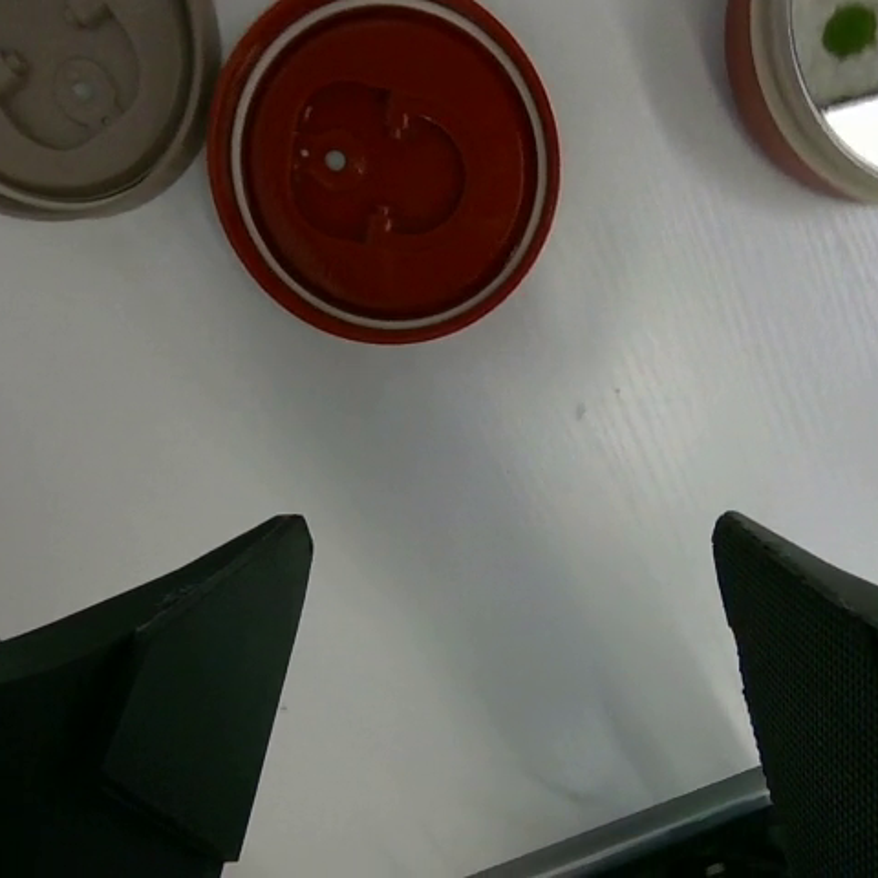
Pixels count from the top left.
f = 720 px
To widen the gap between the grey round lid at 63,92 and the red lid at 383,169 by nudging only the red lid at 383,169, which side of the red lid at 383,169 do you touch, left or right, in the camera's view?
Left
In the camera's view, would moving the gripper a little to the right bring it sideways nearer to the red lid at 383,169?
No
